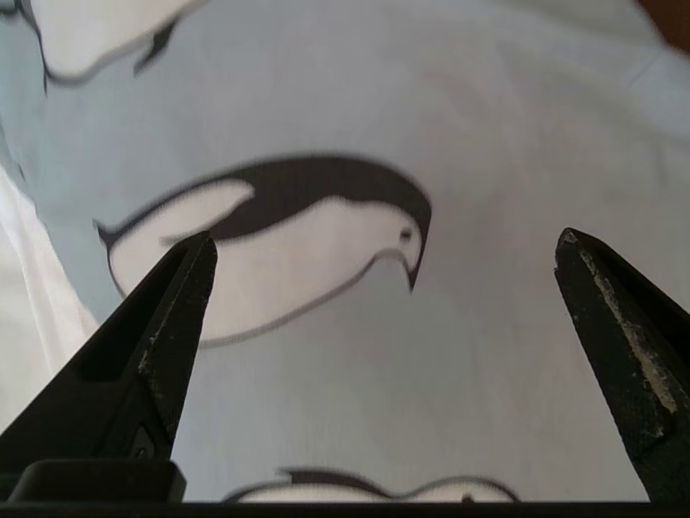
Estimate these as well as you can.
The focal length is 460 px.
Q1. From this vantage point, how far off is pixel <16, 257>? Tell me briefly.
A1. From where the picture was taken, pixel <16, 257> is about 0.380 m away.

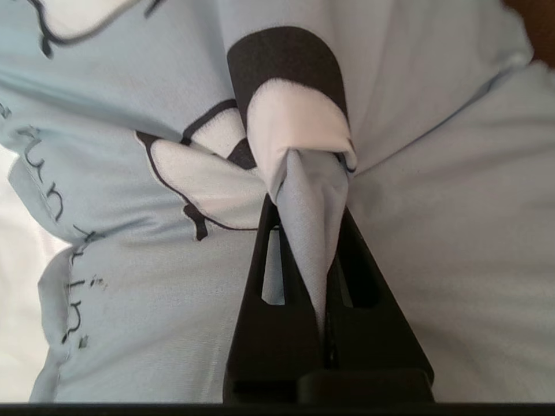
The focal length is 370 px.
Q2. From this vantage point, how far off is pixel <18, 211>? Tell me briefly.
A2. From where the picture was taken, pixel <18, 211> is about 0.390 m away.

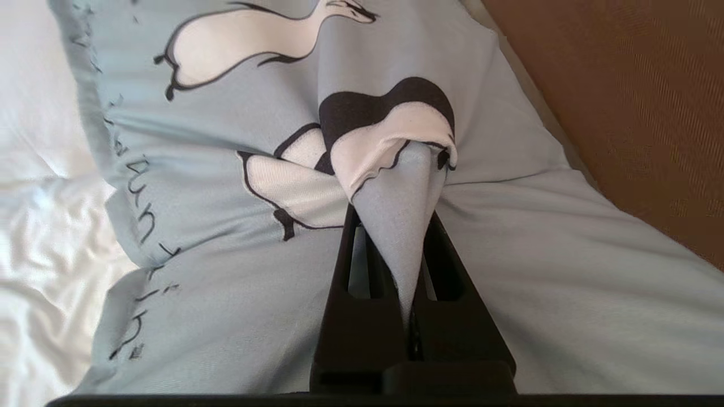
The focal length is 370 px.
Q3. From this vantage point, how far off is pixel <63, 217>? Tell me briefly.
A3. From where the picture was taken, pixel <63, 217> is about 0.568 m away.

